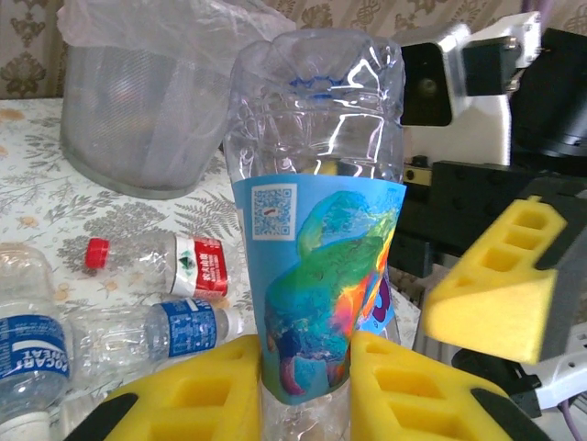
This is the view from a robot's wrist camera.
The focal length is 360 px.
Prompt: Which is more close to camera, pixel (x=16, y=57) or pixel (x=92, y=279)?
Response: pixel (x=92, y=279)

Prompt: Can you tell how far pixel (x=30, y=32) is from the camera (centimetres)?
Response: 52.4

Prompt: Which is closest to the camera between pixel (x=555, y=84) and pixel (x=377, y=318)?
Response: pixel (x=377, y=318)

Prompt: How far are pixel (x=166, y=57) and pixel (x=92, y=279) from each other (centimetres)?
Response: 25.2

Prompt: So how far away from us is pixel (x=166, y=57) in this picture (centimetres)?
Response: 38.5

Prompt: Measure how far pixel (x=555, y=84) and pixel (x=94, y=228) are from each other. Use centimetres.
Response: 46.2

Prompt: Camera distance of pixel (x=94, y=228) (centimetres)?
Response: 43.2

